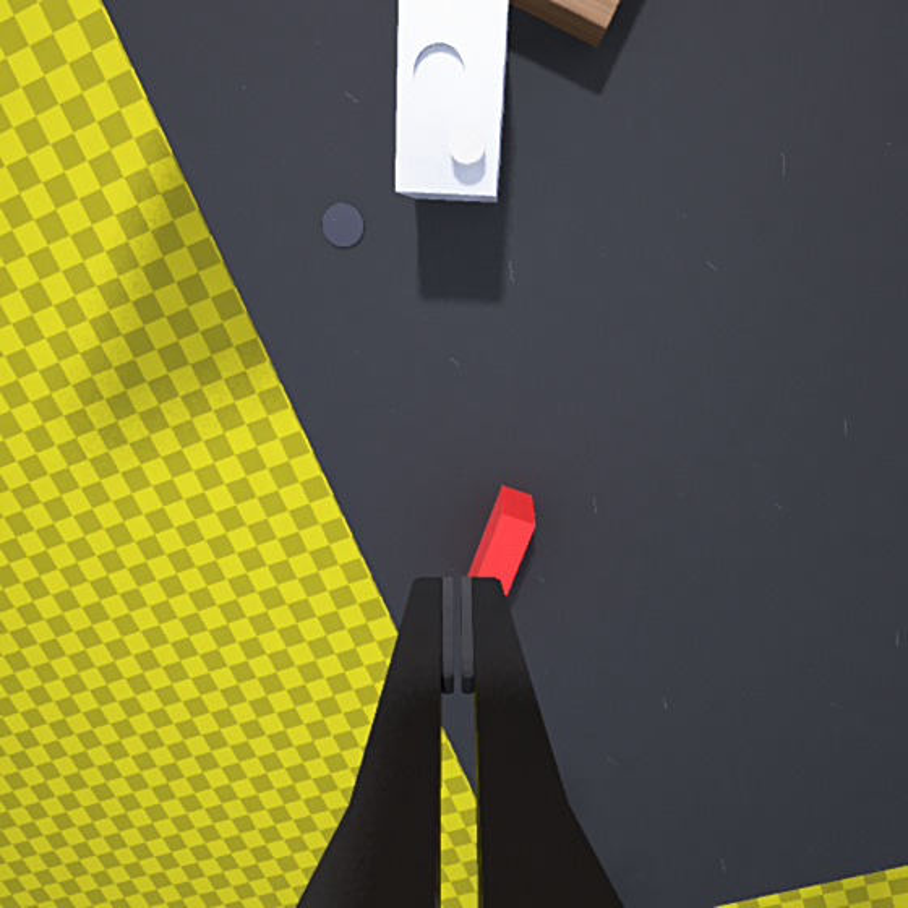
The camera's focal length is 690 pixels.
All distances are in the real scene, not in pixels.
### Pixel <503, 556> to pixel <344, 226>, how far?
About 217 mm

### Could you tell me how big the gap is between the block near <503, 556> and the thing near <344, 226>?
About 176 mm

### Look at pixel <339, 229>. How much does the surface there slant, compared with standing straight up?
About 90°

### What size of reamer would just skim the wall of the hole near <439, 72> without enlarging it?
About 24 mm

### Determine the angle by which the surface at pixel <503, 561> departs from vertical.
About 90°

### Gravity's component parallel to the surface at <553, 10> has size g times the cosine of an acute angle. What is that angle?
About 1°

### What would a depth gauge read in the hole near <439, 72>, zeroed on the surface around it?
About 5 mm

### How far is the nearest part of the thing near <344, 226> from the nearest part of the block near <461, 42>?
About 33 mm

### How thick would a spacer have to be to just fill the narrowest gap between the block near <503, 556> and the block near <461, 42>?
About 174 mm

